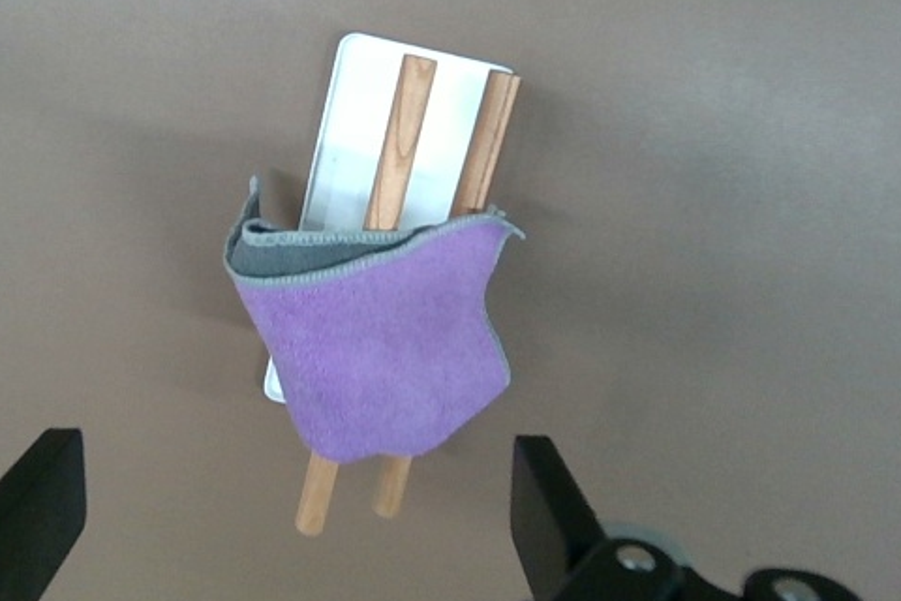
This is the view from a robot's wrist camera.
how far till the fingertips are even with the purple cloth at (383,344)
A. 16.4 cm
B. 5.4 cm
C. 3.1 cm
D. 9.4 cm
A. 16.4 cm
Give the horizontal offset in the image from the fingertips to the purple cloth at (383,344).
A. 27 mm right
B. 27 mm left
A. 27 mm right
